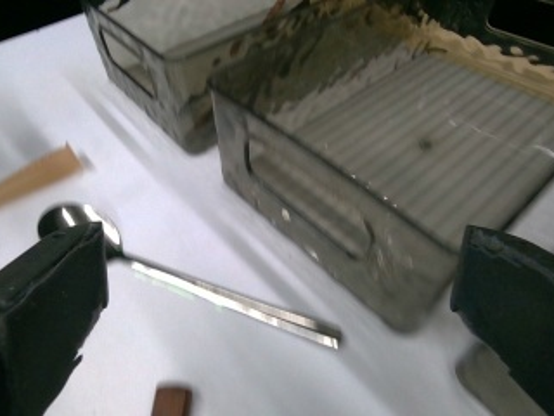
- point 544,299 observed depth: 0.072 meters
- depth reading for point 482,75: 0.336 meters
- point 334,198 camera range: 0.170 meters
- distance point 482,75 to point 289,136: 0.250 meters
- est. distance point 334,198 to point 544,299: 0.103 meters
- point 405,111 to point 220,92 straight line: 0.171 meters
